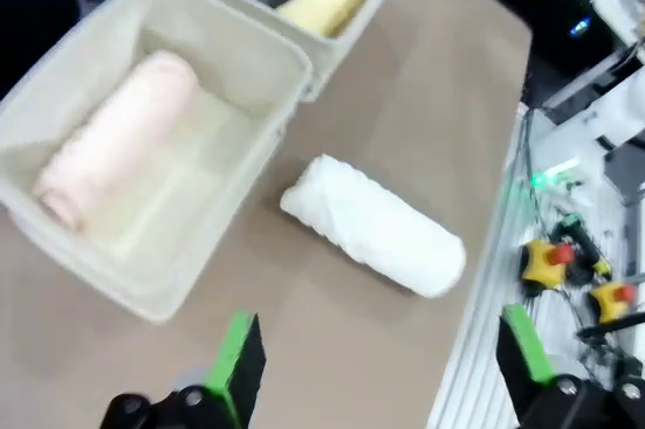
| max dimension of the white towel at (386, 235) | 20.5 cm |
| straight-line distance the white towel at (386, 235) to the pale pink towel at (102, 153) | 29.9 cm |
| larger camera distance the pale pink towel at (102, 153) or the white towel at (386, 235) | the white towel |
